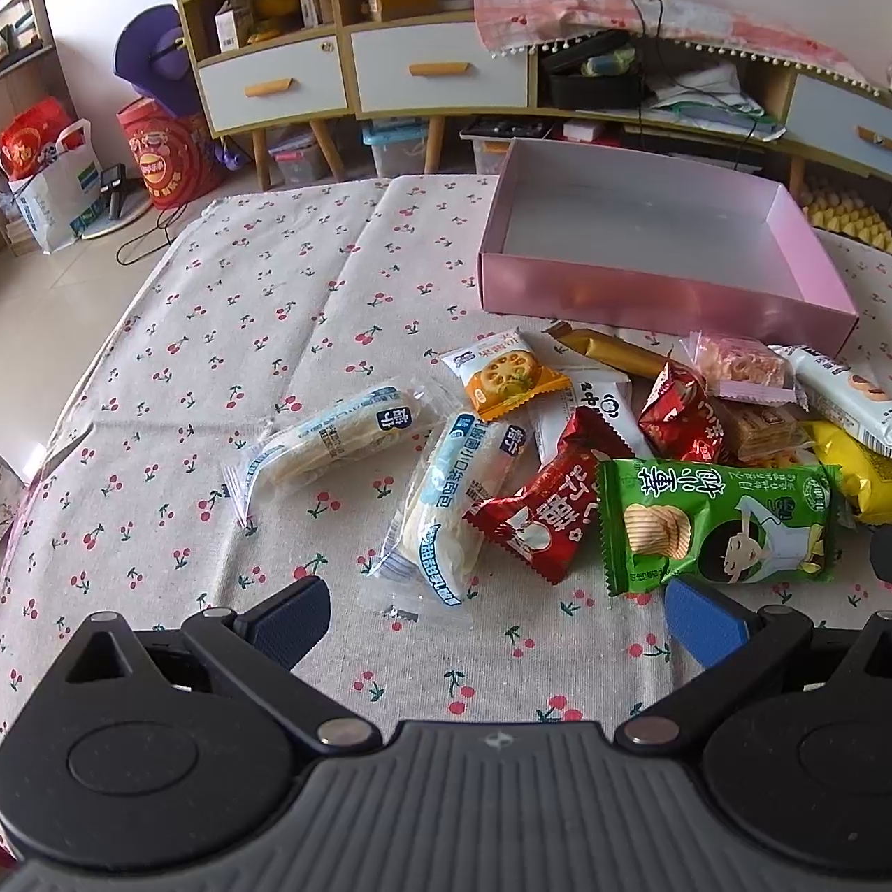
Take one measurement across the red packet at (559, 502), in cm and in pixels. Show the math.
Real span ≈ 6.8 cm
Endpoints: (508, 550), (622, 444)
Span in the image = √((622 - 508)² + (550 - 444)²) = 156 px
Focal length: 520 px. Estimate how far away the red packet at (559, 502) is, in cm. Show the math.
Depth = focal length · real span / span in the image = 520 · 6.8 / 156 = 22.7 cm
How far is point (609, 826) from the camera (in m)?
0.04
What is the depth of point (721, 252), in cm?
36.8
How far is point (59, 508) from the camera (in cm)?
24.2
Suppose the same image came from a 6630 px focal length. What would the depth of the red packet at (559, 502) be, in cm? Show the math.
Depth = focal length · real span / span in the image = 6630 · 6.8 / 156 = 289.0 cm
